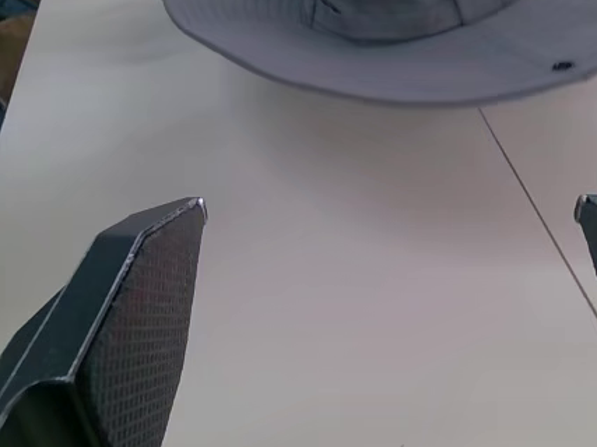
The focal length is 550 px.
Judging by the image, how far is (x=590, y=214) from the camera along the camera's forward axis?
0.10 metres

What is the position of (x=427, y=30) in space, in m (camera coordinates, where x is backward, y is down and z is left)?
(-0.331, -0.120, -0.079)

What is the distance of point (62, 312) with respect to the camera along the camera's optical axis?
64 mm

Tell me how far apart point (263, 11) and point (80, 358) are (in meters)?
0.36

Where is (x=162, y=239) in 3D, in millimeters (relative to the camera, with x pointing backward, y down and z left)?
(-79, 2, 19)

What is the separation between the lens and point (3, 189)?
39.1cm

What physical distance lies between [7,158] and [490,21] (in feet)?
1.16

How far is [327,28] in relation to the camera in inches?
14.09

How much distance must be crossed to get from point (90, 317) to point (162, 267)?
1.7 centimetres

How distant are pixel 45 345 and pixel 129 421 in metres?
0.01

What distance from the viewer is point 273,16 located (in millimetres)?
372

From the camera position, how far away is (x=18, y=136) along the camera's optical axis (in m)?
0.43

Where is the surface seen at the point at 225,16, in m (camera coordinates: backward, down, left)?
(-0.366, -0.141, 0.049)

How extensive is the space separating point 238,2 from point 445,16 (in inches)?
5.80

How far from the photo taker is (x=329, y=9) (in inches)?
13.84

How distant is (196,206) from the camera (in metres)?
0.10

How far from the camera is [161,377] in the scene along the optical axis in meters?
0.08
